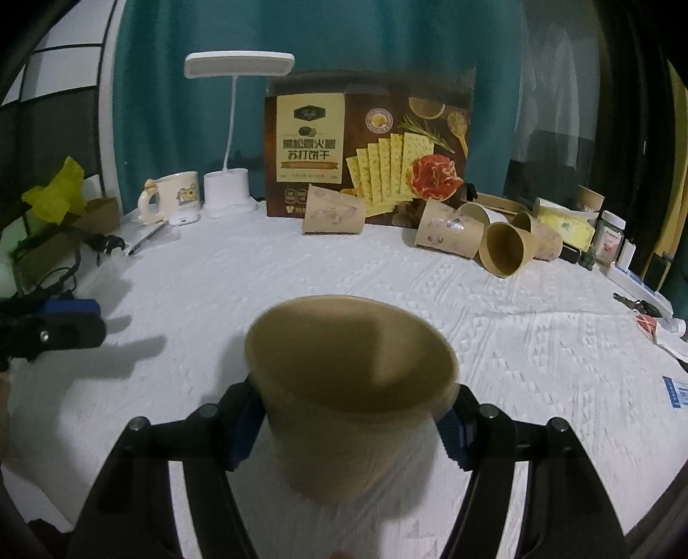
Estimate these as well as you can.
* **lens-to-pixel [563, 242] distance:** 0.365 metres
* **measured depth of pixel [219, 136]:** 0.464 metres
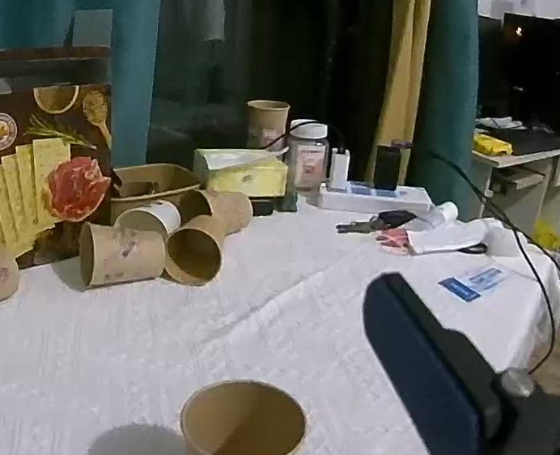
* **lens-to-pixel [193, 414] distance:** 0.295 metres
* **measured depth of pixel [417, 102]:** 1.288 metres
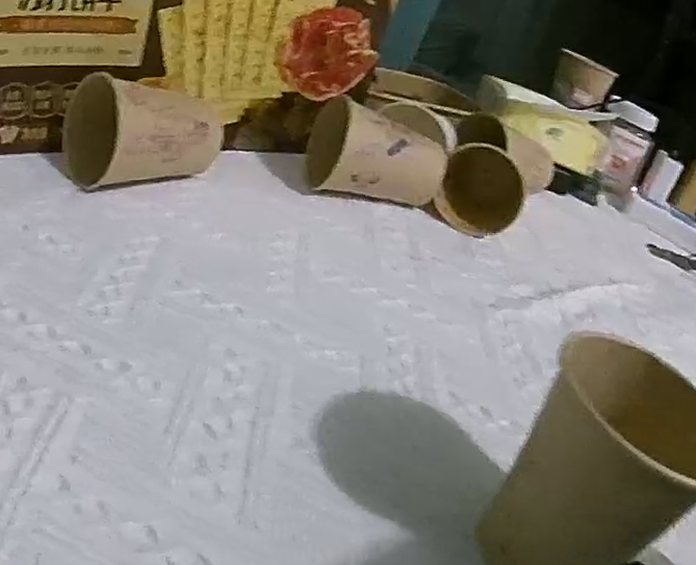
* **lens-to-pixel [158, 476] distance:** 0.211 metres
* **measured depth of pixel [532, 561]:** 0.204 metres
